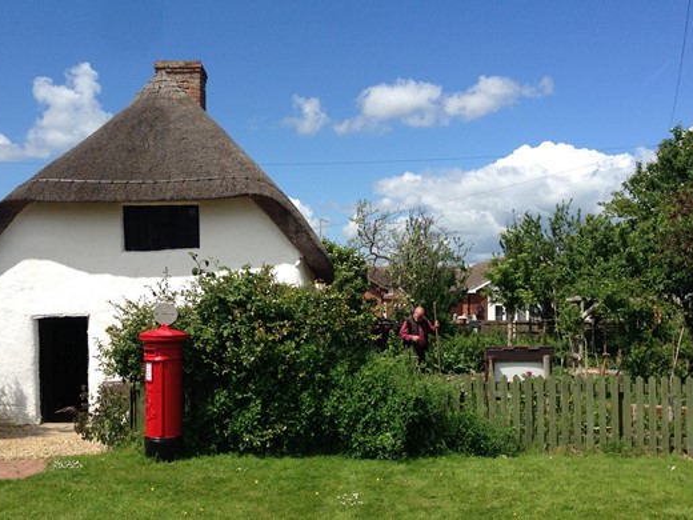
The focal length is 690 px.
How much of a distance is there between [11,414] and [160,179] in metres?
5.01

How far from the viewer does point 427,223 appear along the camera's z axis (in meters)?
29.2

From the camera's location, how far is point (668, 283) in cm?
1531

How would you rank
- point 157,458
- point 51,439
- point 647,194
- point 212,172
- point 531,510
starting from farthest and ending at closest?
point 647,194 → point 212,172 → point 51,439 → point 157,458 → point 531,510

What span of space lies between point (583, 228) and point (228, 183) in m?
18.5

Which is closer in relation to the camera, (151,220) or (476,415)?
(476,415)

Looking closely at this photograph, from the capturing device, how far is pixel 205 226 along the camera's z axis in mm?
12589

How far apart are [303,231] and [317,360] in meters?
4.12

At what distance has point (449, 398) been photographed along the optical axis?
8.77 meters

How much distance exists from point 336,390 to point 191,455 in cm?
195

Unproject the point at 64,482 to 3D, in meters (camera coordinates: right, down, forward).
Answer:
(-3.03, 2.39, 7.24)

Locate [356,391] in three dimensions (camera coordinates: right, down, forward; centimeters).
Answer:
(12, 159, 839)

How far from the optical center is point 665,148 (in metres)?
36.2

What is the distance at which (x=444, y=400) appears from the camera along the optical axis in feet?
28.6

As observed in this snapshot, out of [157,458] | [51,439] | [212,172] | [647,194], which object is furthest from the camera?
[647,194]

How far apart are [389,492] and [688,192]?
32.2 feet

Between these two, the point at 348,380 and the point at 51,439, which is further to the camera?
the point at 51,439

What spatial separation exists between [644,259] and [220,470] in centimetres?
1630

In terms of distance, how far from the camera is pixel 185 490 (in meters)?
7.01

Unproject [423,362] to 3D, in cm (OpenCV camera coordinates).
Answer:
(135, 181, 1238)

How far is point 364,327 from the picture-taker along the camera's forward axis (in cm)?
954

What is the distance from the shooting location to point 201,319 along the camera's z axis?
868 centimetres

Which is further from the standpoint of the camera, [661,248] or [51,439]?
[661,248]
